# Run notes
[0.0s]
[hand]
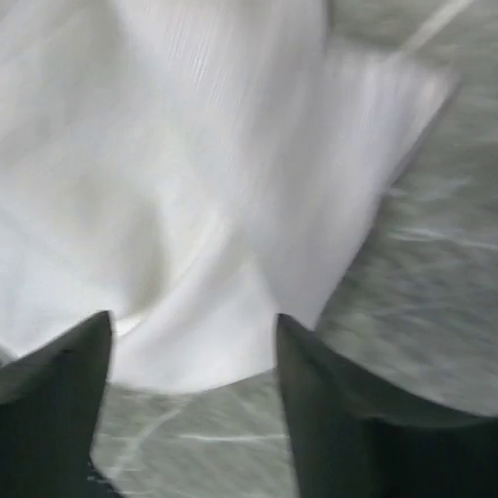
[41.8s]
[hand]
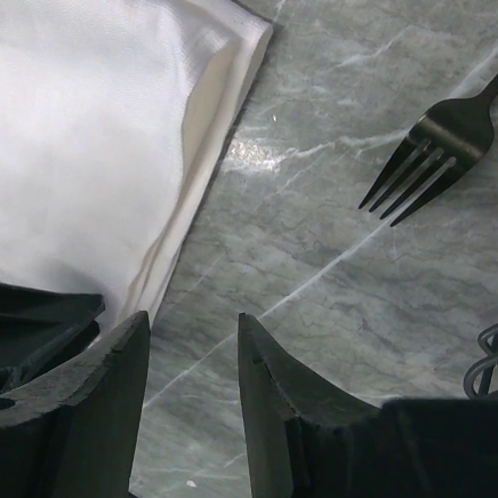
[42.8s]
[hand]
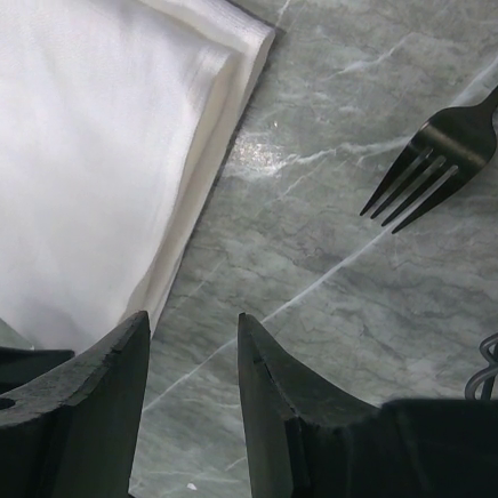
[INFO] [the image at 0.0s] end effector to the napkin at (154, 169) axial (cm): 10.5
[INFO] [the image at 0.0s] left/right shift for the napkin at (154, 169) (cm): left: 2.3
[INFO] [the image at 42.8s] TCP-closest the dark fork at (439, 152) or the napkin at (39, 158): dark fork
